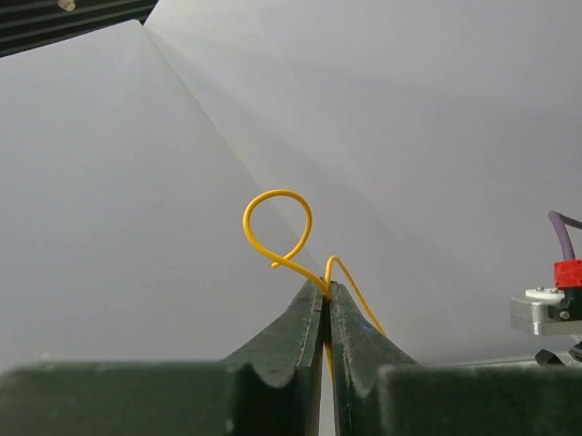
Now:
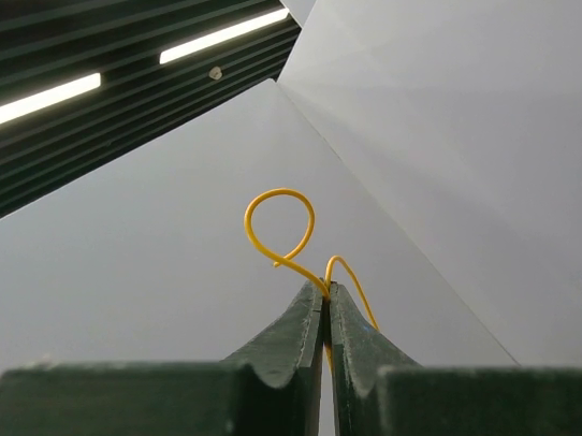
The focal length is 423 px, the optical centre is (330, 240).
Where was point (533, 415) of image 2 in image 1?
on the gripper
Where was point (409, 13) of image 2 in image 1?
out of view
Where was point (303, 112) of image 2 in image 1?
[174, 66]
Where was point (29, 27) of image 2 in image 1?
out of view
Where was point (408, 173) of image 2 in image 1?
[285, 149]
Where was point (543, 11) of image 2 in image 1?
[428, 6]
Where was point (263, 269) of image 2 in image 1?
[116, 239]
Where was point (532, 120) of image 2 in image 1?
[407, 112]
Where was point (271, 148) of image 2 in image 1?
[132, 102]
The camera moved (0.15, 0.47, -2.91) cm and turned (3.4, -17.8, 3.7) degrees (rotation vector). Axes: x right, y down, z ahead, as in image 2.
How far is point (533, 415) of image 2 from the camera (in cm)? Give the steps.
Same point in image 1: it moves with the camera, so can't triangulate
Depth ~ 3.1 cm
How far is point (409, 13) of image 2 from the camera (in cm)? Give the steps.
Same point in image 1: out of view, so can't triangulate
Depth ~ 66.8 cm
